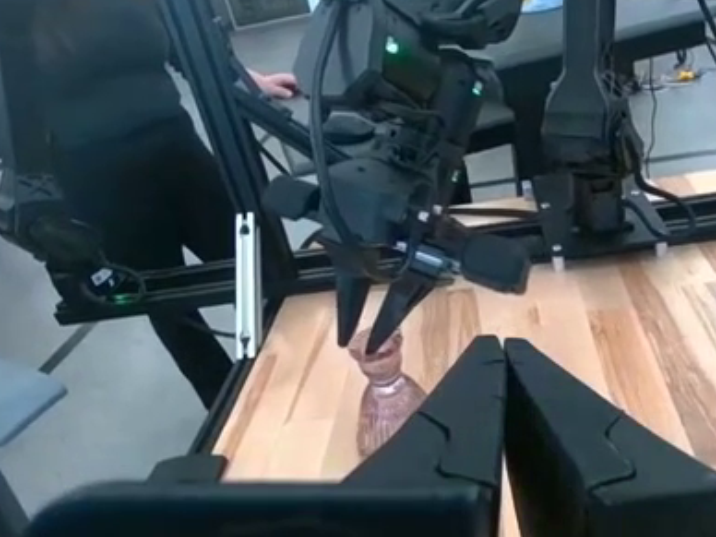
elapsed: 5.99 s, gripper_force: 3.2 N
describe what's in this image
A black robot arm has its gripper fingers at the top of a pink patterned glass vessel on a wooden table, with another gripper's dark jaws in the foreground and a person in dark clothes standing behind.
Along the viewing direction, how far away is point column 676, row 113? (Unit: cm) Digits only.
313.4
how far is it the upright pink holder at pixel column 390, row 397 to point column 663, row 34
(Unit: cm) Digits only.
78.7
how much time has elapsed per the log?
5.99 s
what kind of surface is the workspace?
light wooden tabletop
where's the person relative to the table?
The person is standing beside the table, behind the black metal frame on the left.
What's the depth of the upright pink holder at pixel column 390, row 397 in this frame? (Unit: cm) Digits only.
48.9
